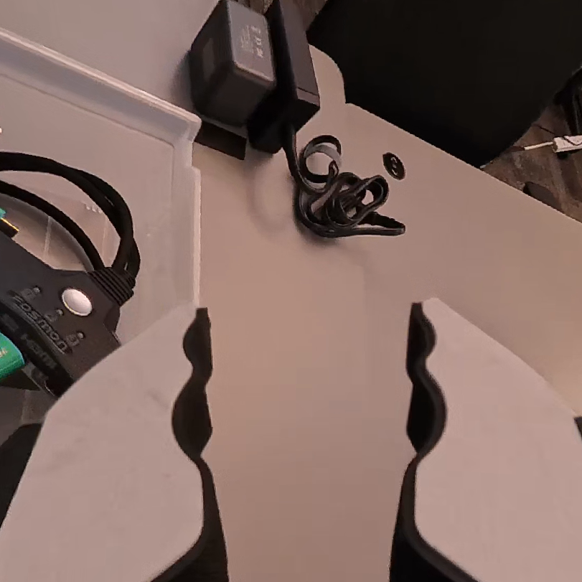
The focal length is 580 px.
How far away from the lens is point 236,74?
453 mm

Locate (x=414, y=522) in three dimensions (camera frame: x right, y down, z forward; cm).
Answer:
(1.6, 3.0, 7.2)

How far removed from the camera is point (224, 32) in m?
0.463

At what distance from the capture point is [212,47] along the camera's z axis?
1.557 ft

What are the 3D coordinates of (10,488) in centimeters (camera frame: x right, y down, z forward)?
(-3.9, 2.8, 8.1)

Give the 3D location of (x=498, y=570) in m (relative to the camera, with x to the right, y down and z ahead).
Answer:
(0.025, 0.034, 0.065)

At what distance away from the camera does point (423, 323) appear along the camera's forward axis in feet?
0.383

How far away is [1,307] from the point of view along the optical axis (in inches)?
9.34

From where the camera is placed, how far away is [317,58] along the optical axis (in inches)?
24.26

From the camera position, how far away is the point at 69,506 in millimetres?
77

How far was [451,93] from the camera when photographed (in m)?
0.872

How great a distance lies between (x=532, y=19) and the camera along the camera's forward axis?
0.816 metres
